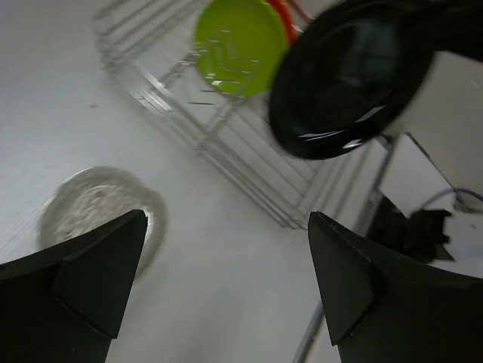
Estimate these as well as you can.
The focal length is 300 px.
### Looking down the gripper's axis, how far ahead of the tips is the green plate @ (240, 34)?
37.6 cm.

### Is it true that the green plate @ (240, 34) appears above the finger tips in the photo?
Yes.

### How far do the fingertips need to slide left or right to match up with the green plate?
Right: 0.9 cm.

